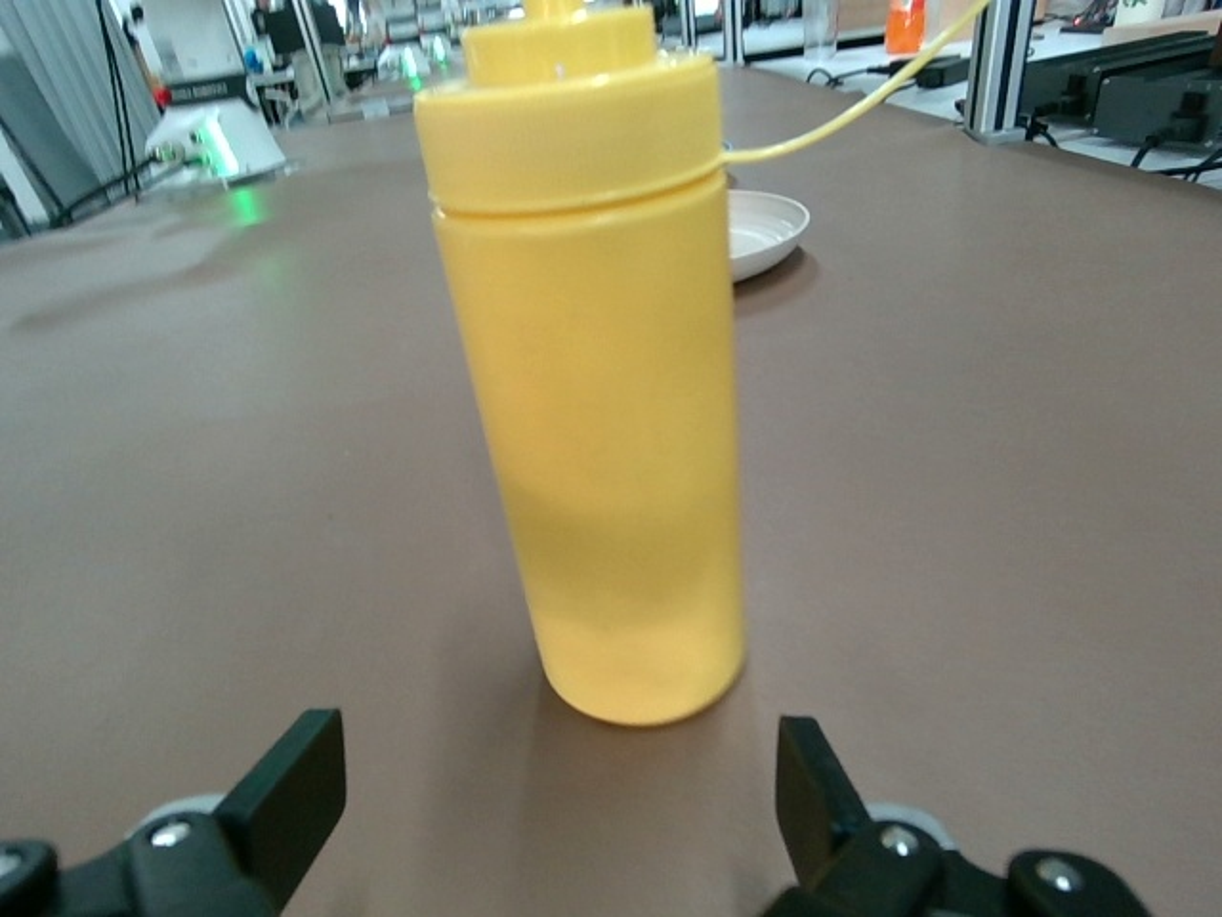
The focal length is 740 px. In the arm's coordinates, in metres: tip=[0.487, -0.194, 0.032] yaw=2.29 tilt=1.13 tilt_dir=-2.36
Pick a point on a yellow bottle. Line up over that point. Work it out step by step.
Yellow bottle: pixel (592, 363)
Spot straight below the gripper: (594, 830)
Gap right in the picture ≈ 0.017 m
Gap up in the picture ≈ 0.029 m
Picture right, in the arm's axes = (cos(yaw), sin(yaw)) = (cos(2.29), sin(2.29)) = (-0.659, 0.752)
Picture up, in the arm's axes = (-sin(yaw), cos(yaw)) = (-0.752, -0.659)
Move = gap right * picture right + gap up * picture up = 0.017 * (-0.659, 0.752) + 0.029 * (-0.752, -0.659) = (-0.033, -0.006) m
Target = tip + move = (0.487, -0.194) + (-0.033, -0.006) = (0.454, -0.200) m
Distance to move = sqrt((-0.033)^2 + (-0.006)^2) = 0.034 m
Lined up before the move (within 0.02 m)? 0.034 >= 0.02, so no
